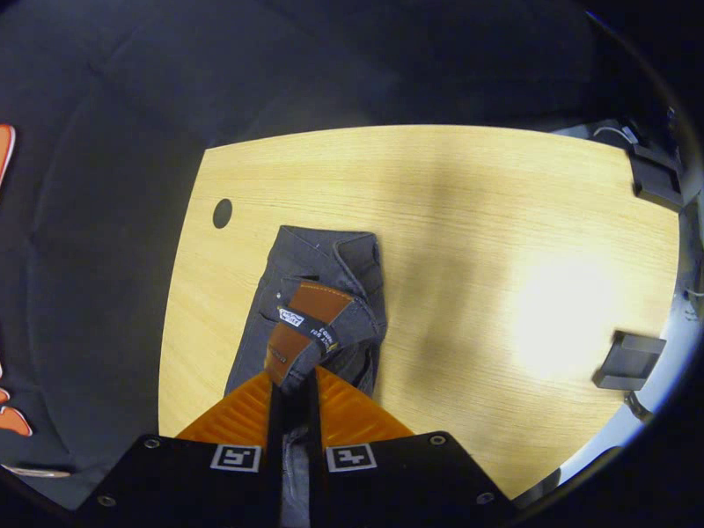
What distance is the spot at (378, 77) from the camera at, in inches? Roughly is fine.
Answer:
about 23 inches
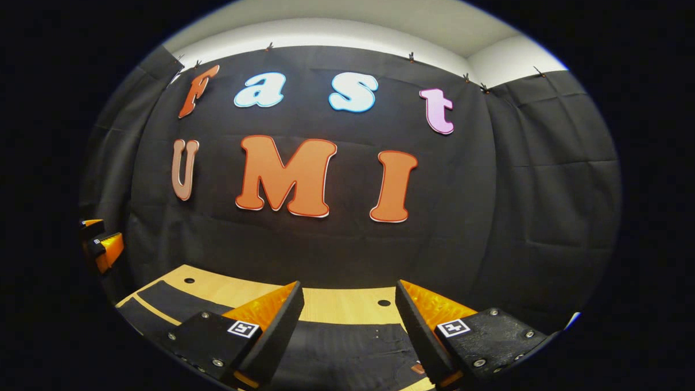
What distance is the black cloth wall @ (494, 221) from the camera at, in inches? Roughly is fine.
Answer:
about 31 inches
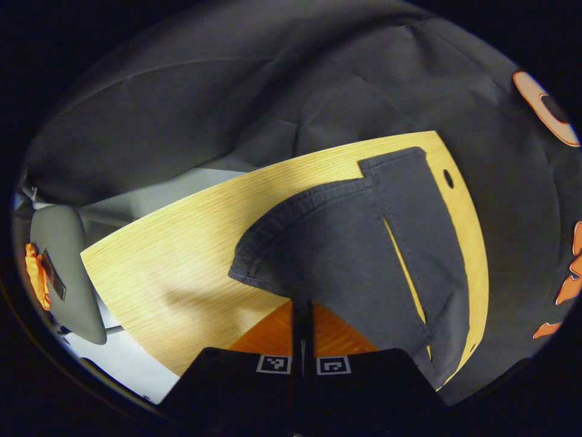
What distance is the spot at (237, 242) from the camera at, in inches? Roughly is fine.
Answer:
about 6 inches
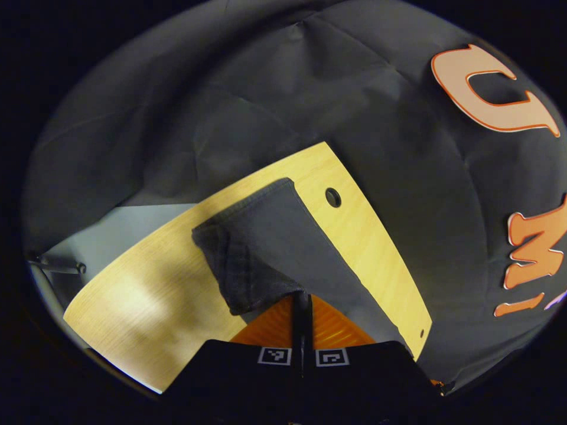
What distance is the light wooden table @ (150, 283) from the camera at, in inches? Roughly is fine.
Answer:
about 7 inches
